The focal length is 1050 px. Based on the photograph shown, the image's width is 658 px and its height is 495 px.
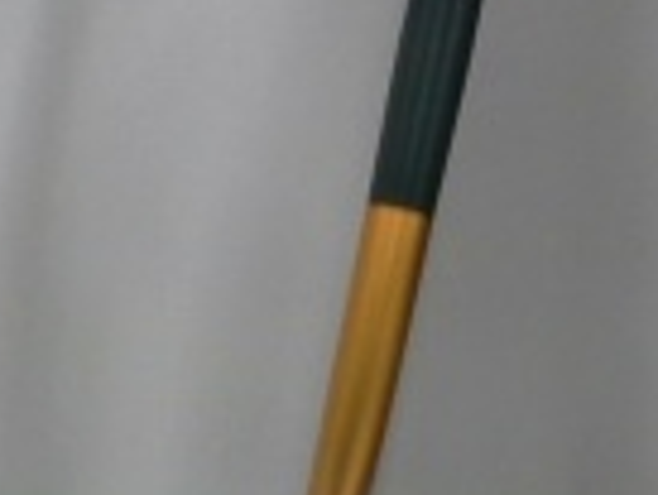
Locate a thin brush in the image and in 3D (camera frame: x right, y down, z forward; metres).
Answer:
(415, 108), at (0.009, -0.015, 0.114)

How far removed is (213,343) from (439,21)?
3.28 inches

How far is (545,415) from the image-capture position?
0.192m

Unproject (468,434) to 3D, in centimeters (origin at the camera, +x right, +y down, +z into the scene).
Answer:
(2.3, 3.2, 18.8)

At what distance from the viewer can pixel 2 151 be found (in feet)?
0.579

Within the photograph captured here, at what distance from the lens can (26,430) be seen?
0.557ft

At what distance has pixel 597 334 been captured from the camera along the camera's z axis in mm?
196

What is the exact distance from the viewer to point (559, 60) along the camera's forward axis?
20.4 centimetres

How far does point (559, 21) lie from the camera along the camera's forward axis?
0.205m

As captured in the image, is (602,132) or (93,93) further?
(602,132)

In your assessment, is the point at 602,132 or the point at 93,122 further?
the point at 602,132

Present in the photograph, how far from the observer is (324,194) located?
0.189 m

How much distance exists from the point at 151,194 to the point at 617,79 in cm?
9.2

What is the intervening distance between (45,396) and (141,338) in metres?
0.019

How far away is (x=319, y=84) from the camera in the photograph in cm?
19.2

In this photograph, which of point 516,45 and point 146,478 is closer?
point 146,478

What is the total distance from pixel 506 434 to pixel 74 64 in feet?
0.329

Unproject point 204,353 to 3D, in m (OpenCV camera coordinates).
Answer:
(-0.022, 0.018, 0.179)
